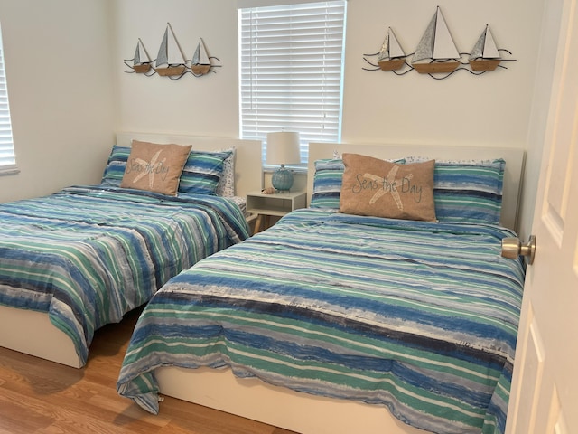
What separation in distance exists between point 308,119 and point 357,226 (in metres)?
1.27

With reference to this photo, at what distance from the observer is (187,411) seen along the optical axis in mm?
1875

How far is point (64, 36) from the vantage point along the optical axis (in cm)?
355

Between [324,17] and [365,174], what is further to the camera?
[324,17]

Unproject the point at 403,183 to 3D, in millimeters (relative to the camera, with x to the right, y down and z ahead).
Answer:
(675, -200, 2699)

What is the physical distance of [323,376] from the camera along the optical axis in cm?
159

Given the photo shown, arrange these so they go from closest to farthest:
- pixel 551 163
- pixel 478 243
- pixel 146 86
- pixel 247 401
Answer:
pixel 551 163 < pixel 247 401 < pixel 478 243 < pixel 146 86

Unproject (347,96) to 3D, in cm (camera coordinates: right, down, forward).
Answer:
(42, -87, 331)

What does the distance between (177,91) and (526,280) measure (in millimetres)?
3453

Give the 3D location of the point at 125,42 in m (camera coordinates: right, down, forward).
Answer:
(-1.40, -1.50, 3.93)

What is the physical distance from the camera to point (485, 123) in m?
2.98

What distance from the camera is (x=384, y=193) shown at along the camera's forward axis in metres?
2.71

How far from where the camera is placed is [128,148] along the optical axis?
3787 millimetres

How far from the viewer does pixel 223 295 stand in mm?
1739

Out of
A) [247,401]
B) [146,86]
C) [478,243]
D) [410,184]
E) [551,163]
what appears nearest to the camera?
[551,163]

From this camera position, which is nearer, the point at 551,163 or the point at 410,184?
the point at 551,163

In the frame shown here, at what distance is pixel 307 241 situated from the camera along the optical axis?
7.46ft

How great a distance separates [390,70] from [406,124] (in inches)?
15.0

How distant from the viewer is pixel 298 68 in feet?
11.4

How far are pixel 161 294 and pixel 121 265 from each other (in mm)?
650

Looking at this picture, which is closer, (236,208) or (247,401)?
(247,401)

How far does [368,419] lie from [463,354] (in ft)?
1.41

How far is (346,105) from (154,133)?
173 cm
